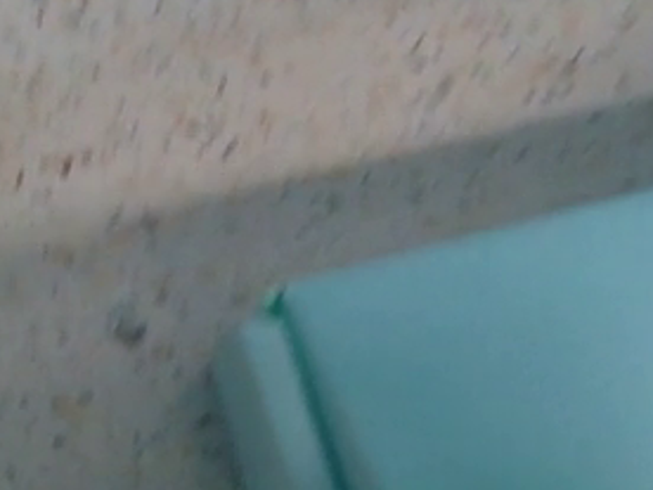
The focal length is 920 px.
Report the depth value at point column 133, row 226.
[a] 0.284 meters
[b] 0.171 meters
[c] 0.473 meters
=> b
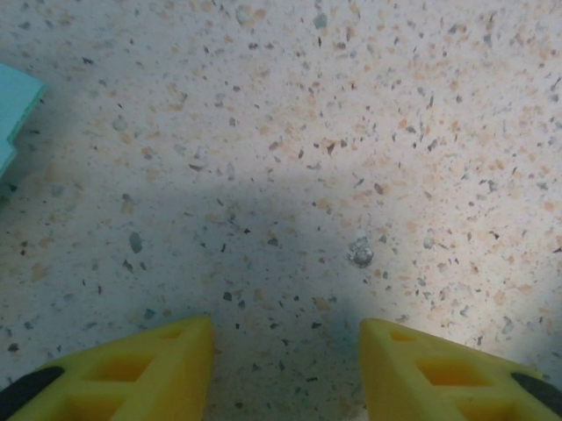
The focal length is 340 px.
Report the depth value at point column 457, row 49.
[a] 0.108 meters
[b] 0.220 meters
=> a
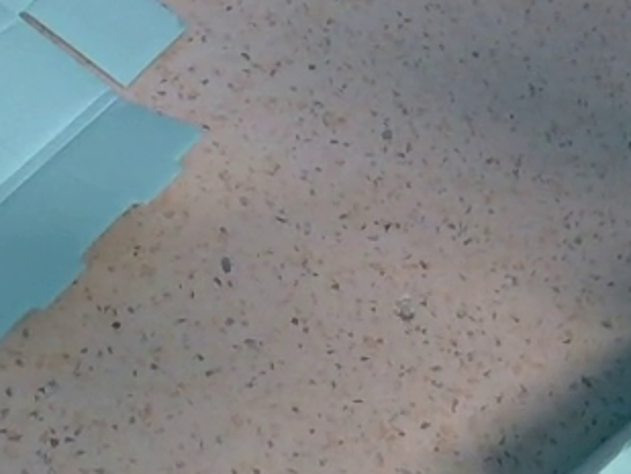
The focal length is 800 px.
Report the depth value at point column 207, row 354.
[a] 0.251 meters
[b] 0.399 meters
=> a
